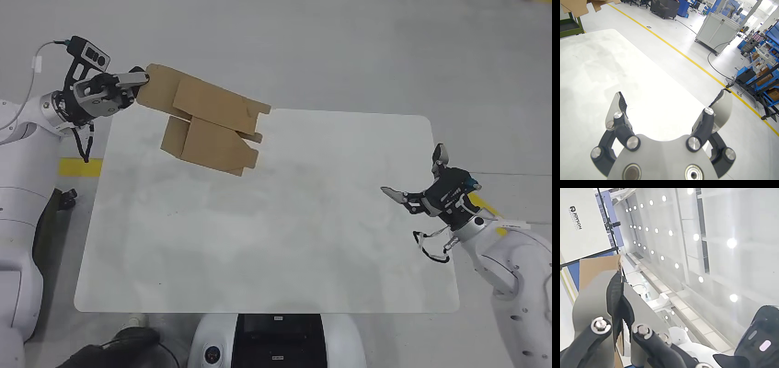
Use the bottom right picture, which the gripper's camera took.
> Work out whether pixel <738, 324> or pixel <585, 247> is the more distant one.
Pixel <738, 324> is further.
> Estimate how far pixel <740, 324> lies from pixel <699, 211> in the physical scene. Report lengths in m.
It comes to 3.85 m.
> Looking at this photo, what's the depth of pixel <740, 324>, in m?
Around 5.94 m.
> At what distance from the camera does pixel <562, 294> appear, in m?
2.73 m from the camera.
